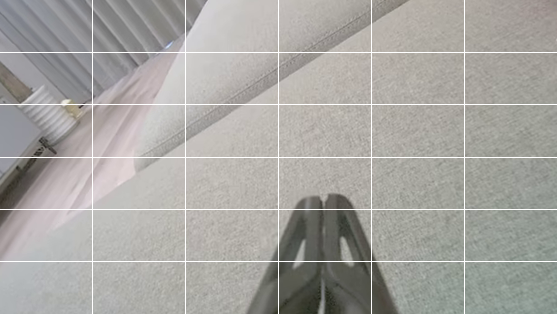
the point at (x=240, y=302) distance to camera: 236mm
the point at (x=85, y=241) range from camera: 446mm
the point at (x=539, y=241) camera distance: 162mm
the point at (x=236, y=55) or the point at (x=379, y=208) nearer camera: The point at (x=379, y=208)
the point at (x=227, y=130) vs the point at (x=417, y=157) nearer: The point at (x=417, y=157)
